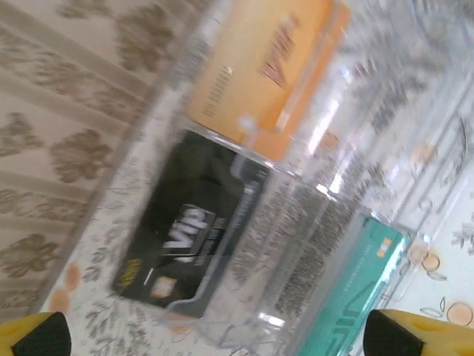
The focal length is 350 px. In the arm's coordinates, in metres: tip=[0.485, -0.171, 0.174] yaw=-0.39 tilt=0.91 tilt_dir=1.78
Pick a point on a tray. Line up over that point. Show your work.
Tray: pixel (322, 213)
Spot straight below the gripper: (341, 308)
Error right in the image ~ -0.018 m
Error up in the image ~ 0.061 m
Image right, in the arm's axes = (cos(yaw), sin(yaw)) = (cos(-0.39), sin(-0.39)) = (0.925, -0.380)
Image up, in the arm's axes = (-sin(yaw), cos(yaw)) = (0.380, 0.925)
Move = error right * image right + error up * image up = -0.018 * (0.925, -0.380) + 0.061 * (0.380, 0.925) = (0.007, 0.063) m
New position = tip + move = (0.485, -0.171) + (0.007, 0.063) = (0.492, -0.108) m
Distance to move = sqrt(0.007**2 + 0.063**2) = 0.063 m
Lined up before the move (within 0.02 m)? 0.063 >= 0.02, so no
